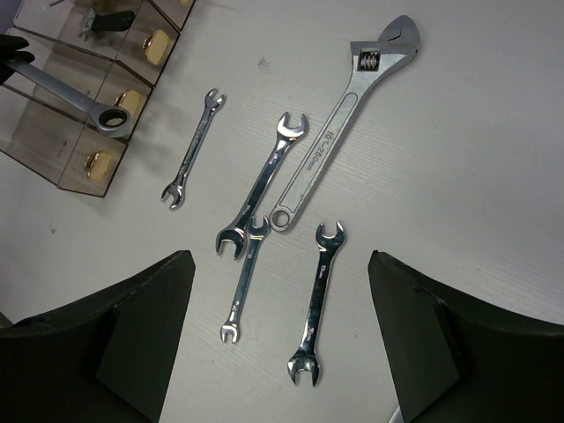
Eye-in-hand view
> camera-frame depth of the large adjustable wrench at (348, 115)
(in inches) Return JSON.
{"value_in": 13.5}
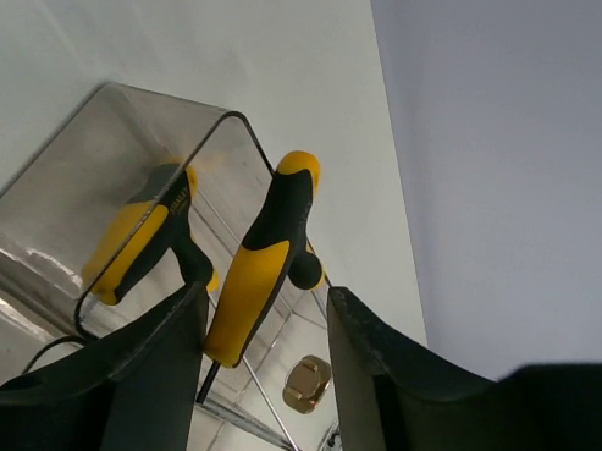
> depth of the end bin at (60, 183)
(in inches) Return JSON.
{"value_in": 6.4}
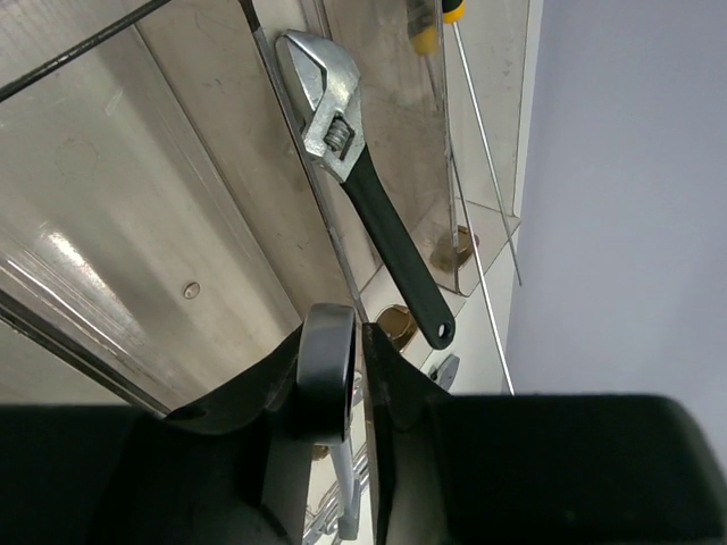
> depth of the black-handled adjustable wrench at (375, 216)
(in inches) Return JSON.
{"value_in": 8.6}
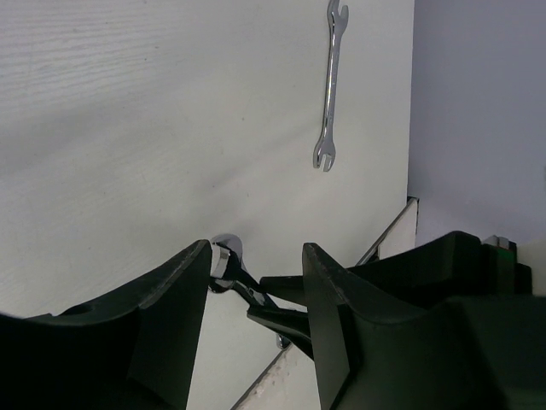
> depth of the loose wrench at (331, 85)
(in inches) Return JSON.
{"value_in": 14.4}
